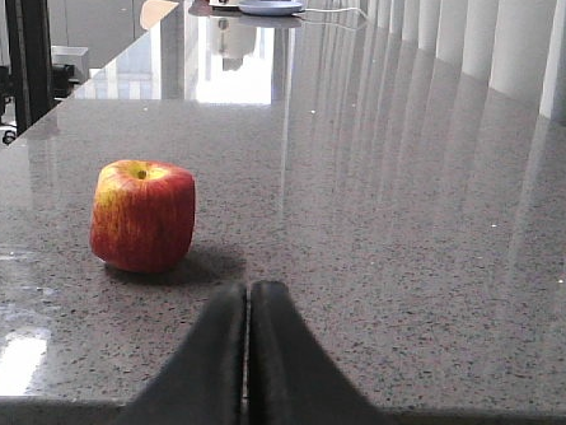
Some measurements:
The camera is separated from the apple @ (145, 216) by 376 millimeters.
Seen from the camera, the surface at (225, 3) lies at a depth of 2171 millimeters.
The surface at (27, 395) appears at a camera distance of 290 millimeters.
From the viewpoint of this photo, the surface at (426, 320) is 375 millimeters away.
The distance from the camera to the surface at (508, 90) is 1051 millimeters.
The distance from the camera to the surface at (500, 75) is 1064 millimeters.
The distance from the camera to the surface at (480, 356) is 344 millimeters.
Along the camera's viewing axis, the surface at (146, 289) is 382 millimeters out.
